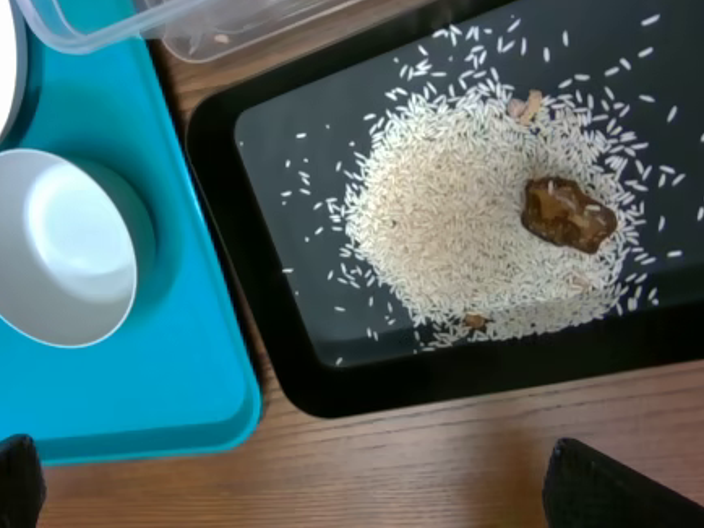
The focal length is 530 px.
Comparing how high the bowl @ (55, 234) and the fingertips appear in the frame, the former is higher.
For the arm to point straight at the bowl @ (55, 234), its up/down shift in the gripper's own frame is 5.1 cm down.
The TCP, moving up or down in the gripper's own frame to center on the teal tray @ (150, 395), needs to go 16.9 cm down.
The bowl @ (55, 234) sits 34.9 cm from the camera.
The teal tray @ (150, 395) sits 31.0 cm from the gripper's fingertips.
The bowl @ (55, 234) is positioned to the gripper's left.
